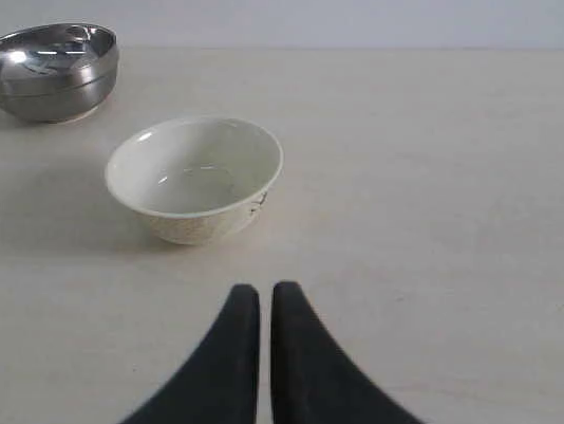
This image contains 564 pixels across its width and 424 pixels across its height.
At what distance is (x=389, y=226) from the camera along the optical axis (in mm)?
389

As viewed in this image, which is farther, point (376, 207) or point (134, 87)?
point (134, 87)

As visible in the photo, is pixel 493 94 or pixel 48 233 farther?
pixel 493 94

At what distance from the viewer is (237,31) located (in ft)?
2.13

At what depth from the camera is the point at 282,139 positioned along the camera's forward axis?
0.49 metres

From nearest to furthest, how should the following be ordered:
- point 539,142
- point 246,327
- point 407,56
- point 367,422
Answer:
point 367,422
point 246,327
point 539,142
point 407,56

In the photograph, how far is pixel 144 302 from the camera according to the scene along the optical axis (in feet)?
1.10

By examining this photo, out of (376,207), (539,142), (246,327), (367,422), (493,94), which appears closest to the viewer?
(367,422)

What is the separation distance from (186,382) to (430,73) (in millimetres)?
572

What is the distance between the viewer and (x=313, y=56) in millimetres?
635

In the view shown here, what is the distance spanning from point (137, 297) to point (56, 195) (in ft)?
0.47

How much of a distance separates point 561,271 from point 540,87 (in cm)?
28.1

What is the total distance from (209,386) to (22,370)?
0.27m

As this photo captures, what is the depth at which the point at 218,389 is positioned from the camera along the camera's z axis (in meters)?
0.08

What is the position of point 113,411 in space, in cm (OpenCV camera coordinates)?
(-8.8, 10.4, 27.9)

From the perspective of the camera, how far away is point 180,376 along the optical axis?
0.08m

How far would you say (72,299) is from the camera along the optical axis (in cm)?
33.8

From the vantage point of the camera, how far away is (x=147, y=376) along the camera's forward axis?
0.29 m

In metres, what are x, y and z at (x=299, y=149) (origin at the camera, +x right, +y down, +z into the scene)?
(0.016, -0.057, 0.471)

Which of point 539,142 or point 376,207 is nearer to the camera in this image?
point 376,207

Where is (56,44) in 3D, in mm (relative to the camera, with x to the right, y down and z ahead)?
(-247, -183, 558)

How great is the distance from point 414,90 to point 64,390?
1.436 feet

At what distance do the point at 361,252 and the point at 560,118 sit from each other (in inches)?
10.87
